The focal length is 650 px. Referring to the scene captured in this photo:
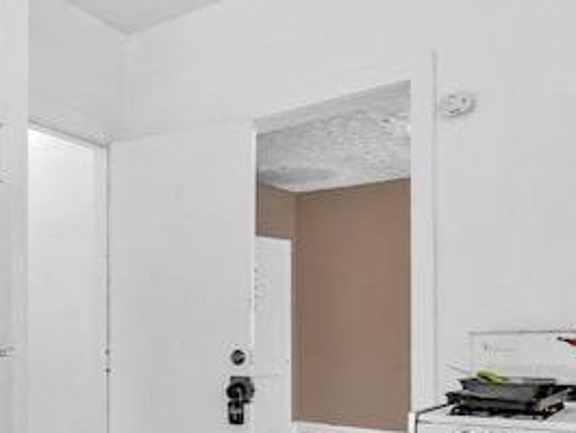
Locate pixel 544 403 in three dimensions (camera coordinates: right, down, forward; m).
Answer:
(0.69, 0.51, 1.76)

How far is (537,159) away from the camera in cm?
236

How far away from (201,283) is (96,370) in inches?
32.2

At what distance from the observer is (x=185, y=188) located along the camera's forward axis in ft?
10.2

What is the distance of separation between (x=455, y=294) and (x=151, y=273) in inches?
57.6

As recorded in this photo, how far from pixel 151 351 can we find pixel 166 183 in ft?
2.67

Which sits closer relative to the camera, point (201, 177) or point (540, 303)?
point (540, 303)

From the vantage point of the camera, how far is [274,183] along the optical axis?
6.70 m

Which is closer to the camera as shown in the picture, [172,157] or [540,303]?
[540,303]

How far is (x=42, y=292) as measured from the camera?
150 inches

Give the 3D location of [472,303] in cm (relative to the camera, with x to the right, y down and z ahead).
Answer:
(67, 33, 241)

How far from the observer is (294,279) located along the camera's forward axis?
6936mm

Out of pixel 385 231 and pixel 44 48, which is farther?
pixel 385 231

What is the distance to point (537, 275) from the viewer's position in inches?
90.5

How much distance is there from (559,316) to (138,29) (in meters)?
2.49

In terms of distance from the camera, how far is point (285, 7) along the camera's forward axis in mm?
3062

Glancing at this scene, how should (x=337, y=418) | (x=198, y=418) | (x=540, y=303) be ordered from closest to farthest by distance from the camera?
(x=540, y=303)
(x=198, y=418)
(x=337, y=418)

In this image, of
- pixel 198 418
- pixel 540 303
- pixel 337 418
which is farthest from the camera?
pixel 337 418

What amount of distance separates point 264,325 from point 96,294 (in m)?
2.97

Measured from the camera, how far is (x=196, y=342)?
299 cm

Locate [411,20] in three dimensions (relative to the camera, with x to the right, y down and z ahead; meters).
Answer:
(0.48, -0.76, 2.71)

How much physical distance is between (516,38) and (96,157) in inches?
81.6

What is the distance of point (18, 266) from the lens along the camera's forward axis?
223 cm
